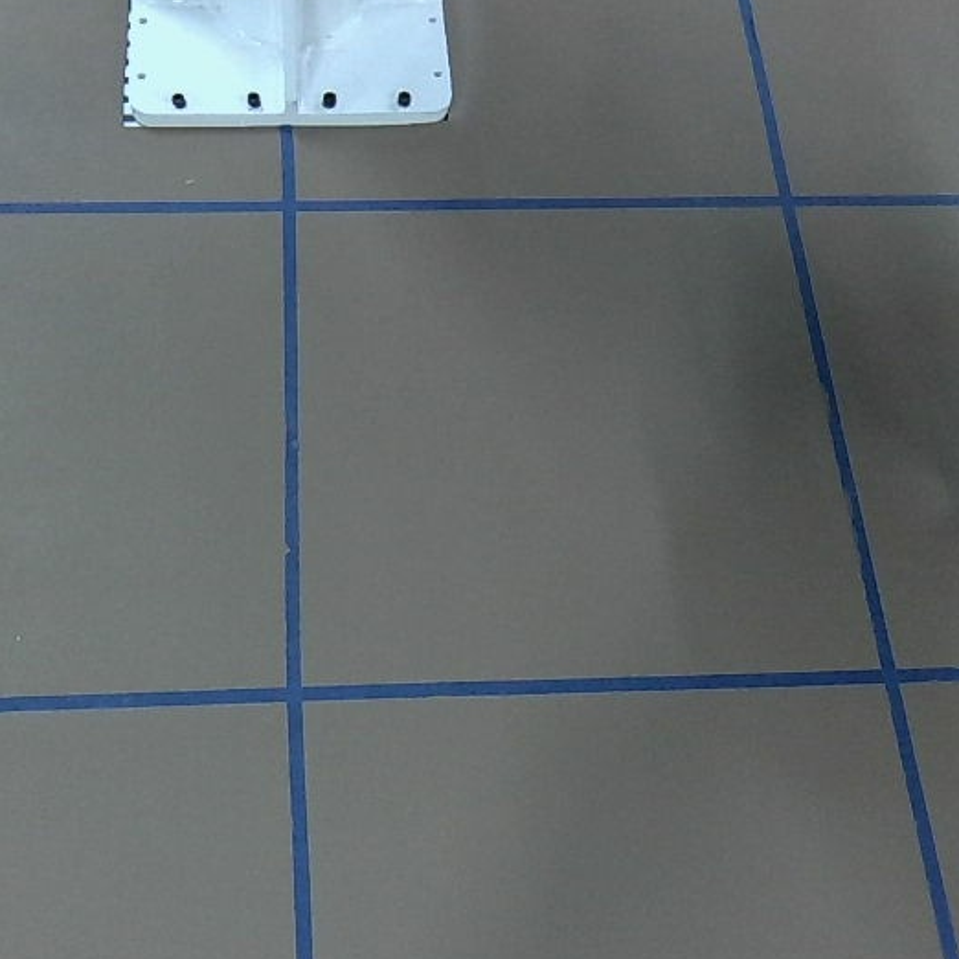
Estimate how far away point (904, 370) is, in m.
0.964
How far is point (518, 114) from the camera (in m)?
1.051
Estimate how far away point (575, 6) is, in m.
1.106
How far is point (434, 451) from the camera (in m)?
0.916
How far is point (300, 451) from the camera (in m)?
0.910
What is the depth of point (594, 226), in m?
1.005
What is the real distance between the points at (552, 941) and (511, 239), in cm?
53.1
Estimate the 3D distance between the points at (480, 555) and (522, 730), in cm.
12.7
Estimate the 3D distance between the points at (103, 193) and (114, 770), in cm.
46.4
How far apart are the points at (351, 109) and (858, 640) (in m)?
0.568
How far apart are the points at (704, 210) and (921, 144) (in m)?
0.208
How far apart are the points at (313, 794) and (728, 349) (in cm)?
46.0
